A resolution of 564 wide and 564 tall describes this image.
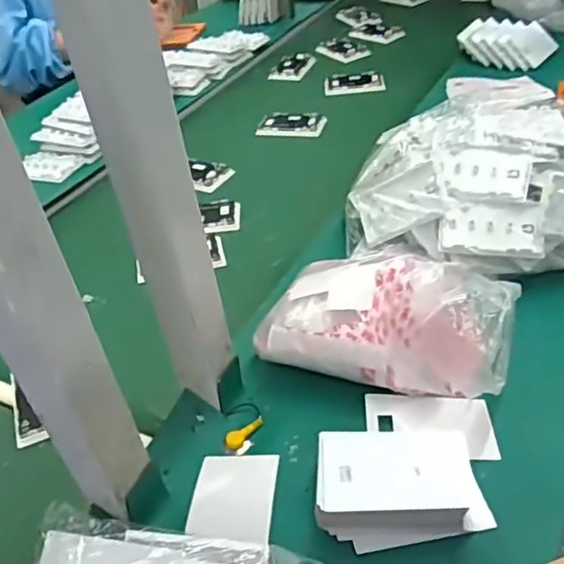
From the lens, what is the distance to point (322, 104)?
3.232 ft

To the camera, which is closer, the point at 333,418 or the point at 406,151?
the point at 333,418

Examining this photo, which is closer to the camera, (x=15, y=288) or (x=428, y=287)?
(x=15, y=288)

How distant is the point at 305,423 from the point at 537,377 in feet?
0.693

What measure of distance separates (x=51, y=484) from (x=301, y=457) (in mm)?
218

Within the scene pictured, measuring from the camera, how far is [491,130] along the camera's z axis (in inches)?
25.58

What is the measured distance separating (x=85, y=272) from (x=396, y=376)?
381mm

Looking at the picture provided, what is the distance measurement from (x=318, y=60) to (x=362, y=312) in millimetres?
693

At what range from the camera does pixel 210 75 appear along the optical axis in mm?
1051

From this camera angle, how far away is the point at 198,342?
1.622 ft

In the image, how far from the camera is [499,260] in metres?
0.614

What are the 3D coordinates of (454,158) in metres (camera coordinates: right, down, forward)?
(0.177, -0.125, 0.639)

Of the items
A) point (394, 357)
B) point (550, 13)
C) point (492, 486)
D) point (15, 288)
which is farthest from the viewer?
point (550, 13)

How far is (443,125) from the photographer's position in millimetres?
659

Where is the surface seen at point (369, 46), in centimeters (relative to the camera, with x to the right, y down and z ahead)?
(15.1, -40.0, 108.9)

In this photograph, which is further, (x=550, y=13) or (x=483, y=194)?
(x=550, y=13)

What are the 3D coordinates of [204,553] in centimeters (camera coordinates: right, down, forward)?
(-5.4, 19.0, 41.4)

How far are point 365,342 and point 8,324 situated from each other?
0.280 metres

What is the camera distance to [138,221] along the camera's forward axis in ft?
1.372

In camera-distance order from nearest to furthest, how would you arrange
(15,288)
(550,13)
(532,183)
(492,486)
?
(15,288)
(492,486)
(532,183)
(550,13)

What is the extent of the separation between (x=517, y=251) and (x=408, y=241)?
4.53 inches

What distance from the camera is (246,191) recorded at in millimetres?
836

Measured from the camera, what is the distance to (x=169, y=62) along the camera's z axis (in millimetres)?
1081
